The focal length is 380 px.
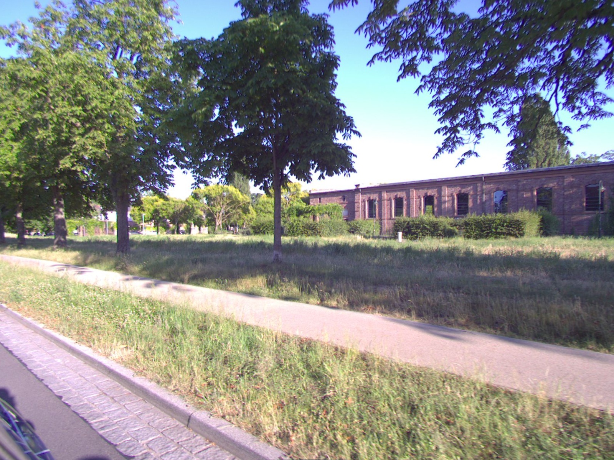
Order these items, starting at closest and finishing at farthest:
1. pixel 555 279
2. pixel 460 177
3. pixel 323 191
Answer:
1. pixel 555 279
2. pixel 460 177
3. pixel 323 191

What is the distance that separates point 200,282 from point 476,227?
25.5 metres

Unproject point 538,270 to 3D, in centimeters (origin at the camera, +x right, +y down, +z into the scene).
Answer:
(620, 104, 1012)

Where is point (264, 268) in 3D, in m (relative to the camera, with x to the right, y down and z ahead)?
(-1.17, 1.03, 10.66)

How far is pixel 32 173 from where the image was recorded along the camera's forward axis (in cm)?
2068

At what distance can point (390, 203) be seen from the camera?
51364mm

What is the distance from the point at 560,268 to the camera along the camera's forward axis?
10116 mm

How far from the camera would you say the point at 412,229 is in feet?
110

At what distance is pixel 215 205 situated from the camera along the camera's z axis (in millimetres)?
70667

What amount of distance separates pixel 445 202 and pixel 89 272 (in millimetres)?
40981

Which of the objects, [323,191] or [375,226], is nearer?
[375,226]

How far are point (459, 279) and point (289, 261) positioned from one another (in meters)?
6.11

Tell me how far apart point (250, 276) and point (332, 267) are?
6.98 feet

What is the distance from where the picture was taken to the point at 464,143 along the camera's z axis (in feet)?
31.2

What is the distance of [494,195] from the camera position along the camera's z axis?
140 ft

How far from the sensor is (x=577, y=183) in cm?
3712

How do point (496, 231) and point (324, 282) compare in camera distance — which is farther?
point (496, 231)

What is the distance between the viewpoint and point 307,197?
216 ft

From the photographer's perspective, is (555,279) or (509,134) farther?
(509,134)

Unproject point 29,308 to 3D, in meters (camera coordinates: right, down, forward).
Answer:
(-5.32, 1.45, 7.46)

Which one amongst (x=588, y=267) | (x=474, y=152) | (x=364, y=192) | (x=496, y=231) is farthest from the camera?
(x=364, y=192)

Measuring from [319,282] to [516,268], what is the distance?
18.6 feet

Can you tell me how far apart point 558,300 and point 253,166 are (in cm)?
1006
